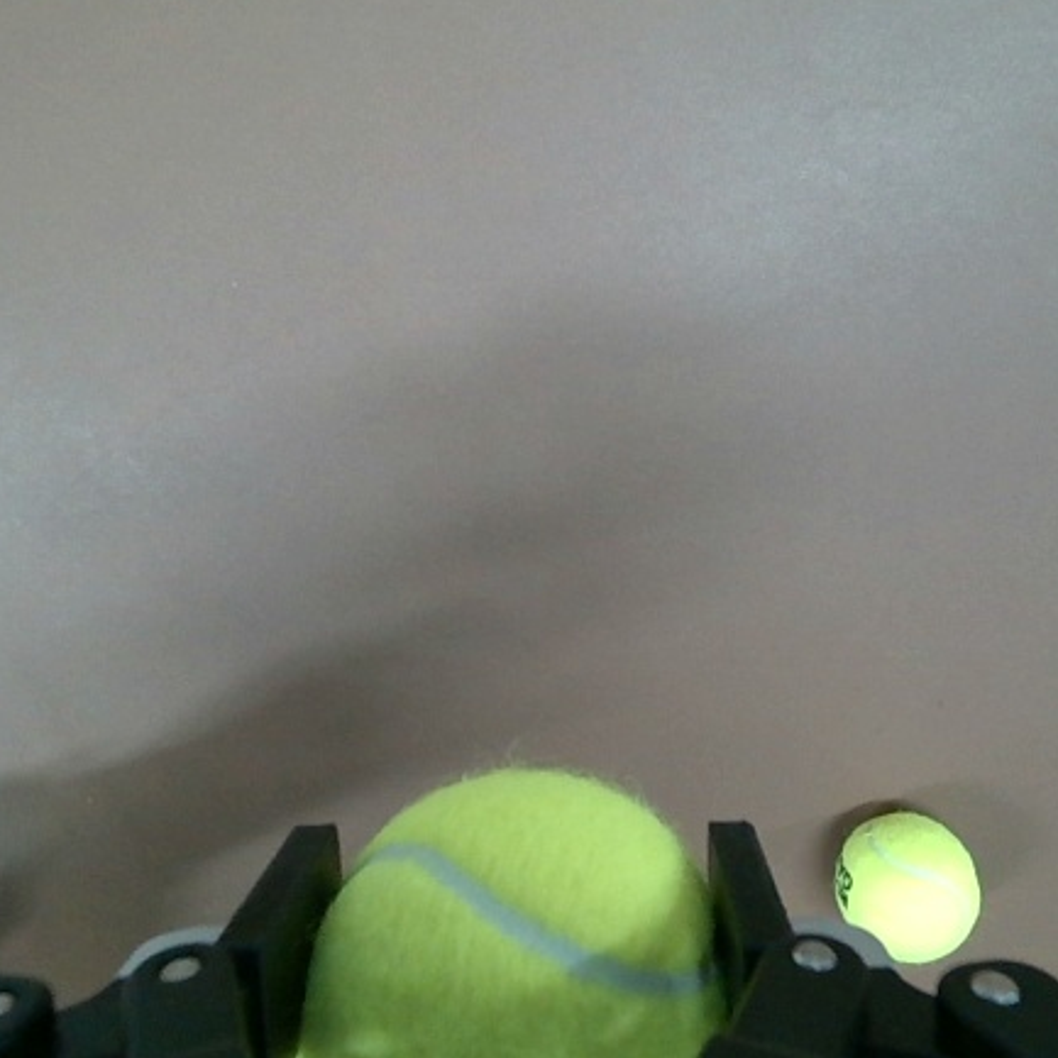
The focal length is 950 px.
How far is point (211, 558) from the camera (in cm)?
48.4
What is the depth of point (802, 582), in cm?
46.1
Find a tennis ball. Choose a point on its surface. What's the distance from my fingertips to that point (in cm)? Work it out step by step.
Where the fingertips would meet: pixel (522, 861), depth ~ 16.4 cm
Tennis ball: pixel (511, 946), depth ~ 12.0 cm
Forward = object depth - fingertip depth = 12.0 - 16.4 = -4.4 cm
Right of the fingertips ~ 0.1 cm
Down from the fingertips ~ -0.5 cm
Distance = sqrt(forward**2 + right**2 + down**2) = sqrt((-4.4)**2 + 0.1**2 + (-0.5)**2) = 4.4 cm
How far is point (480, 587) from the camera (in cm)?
47.5
